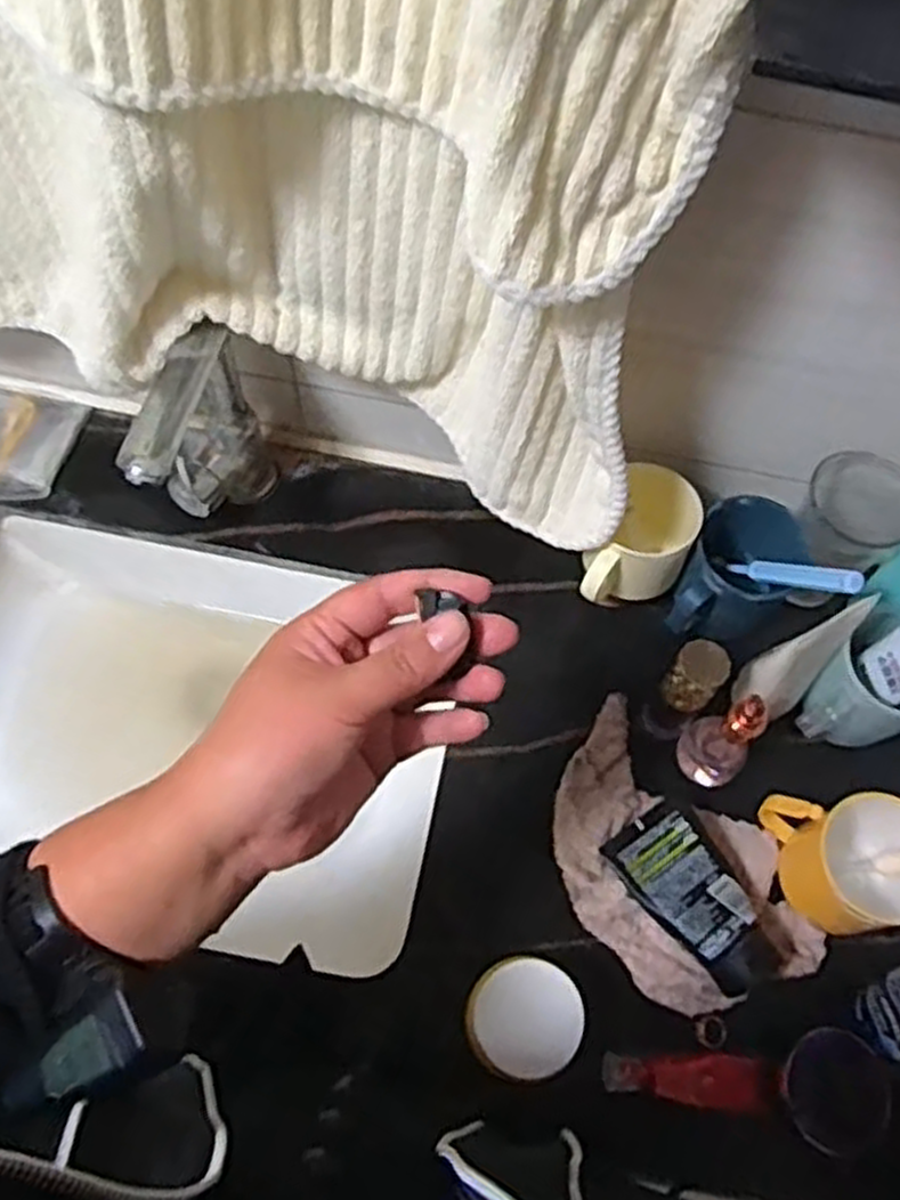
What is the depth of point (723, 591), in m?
0.67
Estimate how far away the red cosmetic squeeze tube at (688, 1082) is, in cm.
61.9
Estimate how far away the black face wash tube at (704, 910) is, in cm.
61.0
